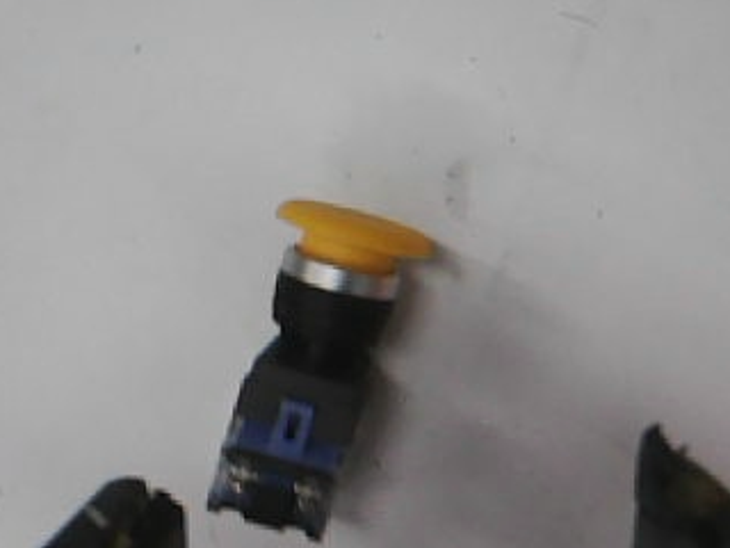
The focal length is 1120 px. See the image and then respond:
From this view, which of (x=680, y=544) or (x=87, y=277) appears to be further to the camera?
(x=87, y=277)

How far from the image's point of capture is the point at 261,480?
265mm

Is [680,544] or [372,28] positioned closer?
[680,544]

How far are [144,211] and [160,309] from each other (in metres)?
0.026

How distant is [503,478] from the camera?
29.7cm

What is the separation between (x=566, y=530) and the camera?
29.6cm

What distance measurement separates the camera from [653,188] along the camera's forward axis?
0.962 ft

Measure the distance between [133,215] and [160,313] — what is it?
0.089ft

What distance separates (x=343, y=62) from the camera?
29.6cm

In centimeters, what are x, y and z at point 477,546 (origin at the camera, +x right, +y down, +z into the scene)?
(3.0, 7.2, 29.7)

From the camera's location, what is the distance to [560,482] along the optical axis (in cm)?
29.6

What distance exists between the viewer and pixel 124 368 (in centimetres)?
30.1

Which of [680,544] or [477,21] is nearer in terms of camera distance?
[680,544]

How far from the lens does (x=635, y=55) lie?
11.52 inches

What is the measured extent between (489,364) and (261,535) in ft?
0.248

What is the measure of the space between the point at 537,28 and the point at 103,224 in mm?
126

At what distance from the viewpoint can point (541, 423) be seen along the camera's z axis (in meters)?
0.296

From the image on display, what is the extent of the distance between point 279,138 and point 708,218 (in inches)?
4.51

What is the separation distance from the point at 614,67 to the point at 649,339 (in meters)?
0.072

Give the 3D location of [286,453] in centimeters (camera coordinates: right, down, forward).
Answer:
(-1.8, 4.2, 26.4)

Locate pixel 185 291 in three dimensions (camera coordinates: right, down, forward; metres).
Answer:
(-0.048, 0.005, 0.300)
